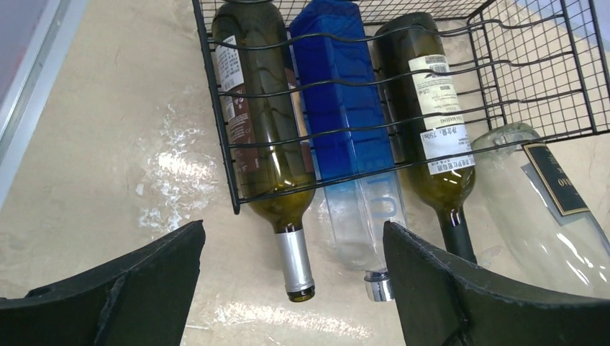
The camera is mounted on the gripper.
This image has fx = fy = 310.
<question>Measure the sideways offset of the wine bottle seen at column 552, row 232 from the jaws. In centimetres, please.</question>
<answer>Right: 24.4 cm.</answer>
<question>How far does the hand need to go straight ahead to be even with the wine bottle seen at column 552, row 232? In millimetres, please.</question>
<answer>76 mm.</answer>
